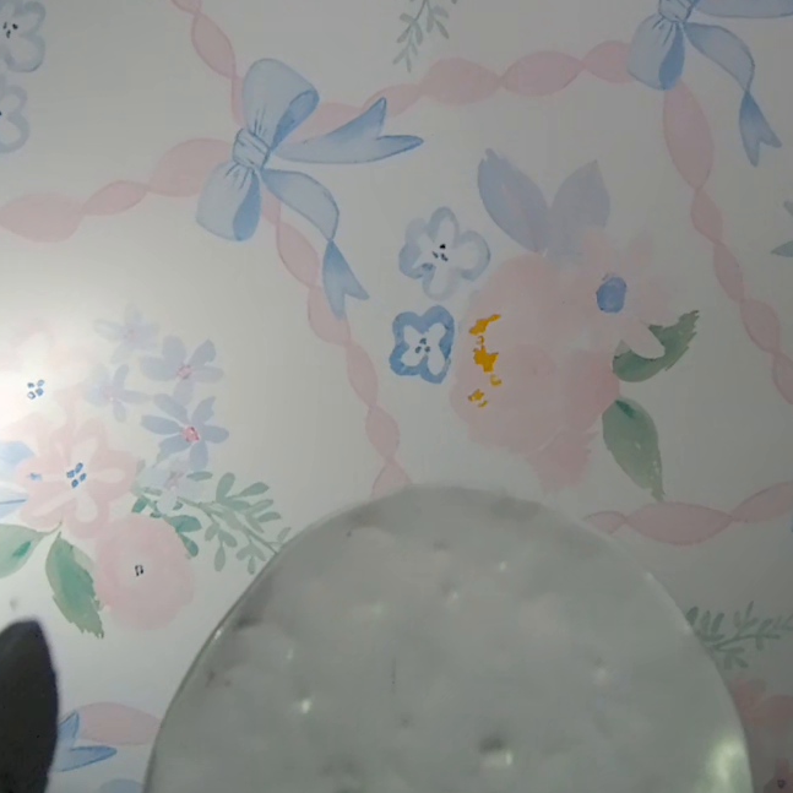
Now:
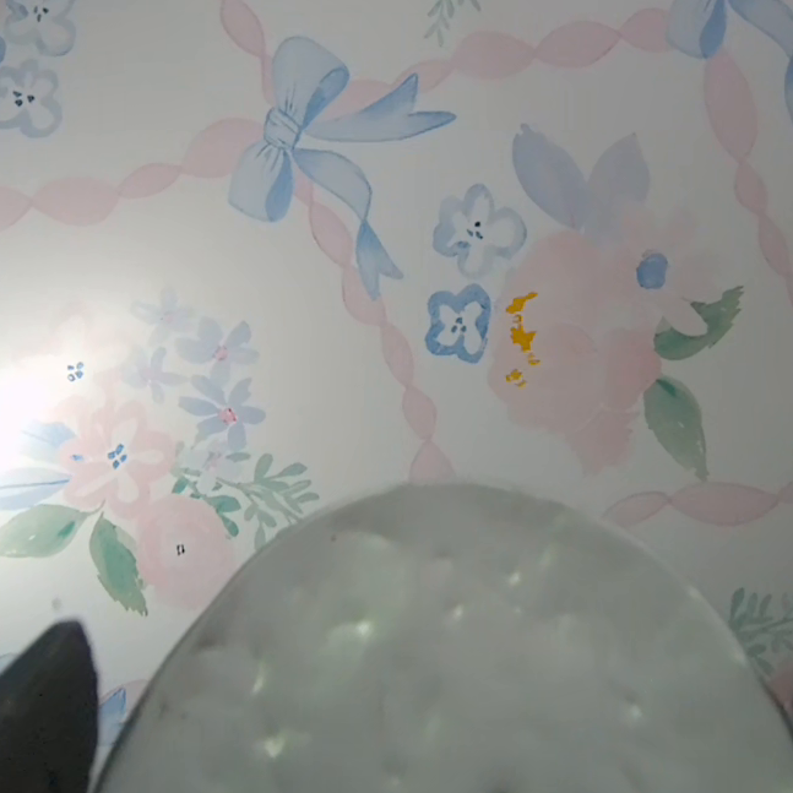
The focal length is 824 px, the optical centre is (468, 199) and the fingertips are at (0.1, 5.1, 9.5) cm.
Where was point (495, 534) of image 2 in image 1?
[485, 529]
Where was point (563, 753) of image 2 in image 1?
[544, 707]
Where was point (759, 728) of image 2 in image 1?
[700, 681]
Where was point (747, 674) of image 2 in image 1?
[693, 643]
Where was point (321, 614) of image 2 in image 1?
[340, 598]
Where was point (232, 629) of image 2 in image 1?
[265, 611]
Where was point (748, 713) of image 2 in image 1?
[691, 671]
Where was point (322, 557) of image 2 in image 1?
[339, 550]
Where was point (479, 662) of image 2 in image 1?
[474, 635]
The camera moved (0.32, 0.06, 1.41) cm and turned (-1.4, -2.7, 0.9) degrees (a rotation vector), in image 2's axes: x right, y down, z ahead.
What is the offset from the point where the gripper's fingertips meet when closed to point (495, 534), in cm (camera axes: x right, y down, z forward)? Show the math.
Match in image 1: (485, 529)
Lens distortion: small, but non-square pixels can throw off triangulation
Estimated depth ~ 8.9 cm
Right of the camera ~ 0.3 cm
Down from the camera ~ 3.4 cm
From the fingertips = (right, down, depth) - fingertips = (0.3, 3.4, 8.9) - (0.1, 5.1, 9.5) = (0.2, -1.7, -0.6) cm
Between the fingers? maybe
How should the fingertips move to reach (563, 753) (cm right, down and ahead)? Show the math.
Match in image 1: (544, 707)
Lens distortion: small
With the camera's turn undone = (544, 707) rotated by (1.4, 2.7, -0.9) degrees = (590, 681)
Parallax in y = 681 - 753 = -72 px
Pixels from centre = 681 - 199 = 482 px
Depth = (focal length * move down - pixels from centre * move ahead) / parallax = (824 * 0.06 - 482 * 1.41) / (-72) = (49.44 - 679.62) / (-72) = -630.18 / (-72) = 8.8 cm
Right of the camera ~ 1.0 cm
Down from the camera ~ 5.5 cm
From the fingertips = (right, down, depth) - fingertips = (1.0, 5.5, 8.8) - (0.1, 5.1, 9.5) = (0.9, 0.4, -0.7) cm
Between the fingers? yes
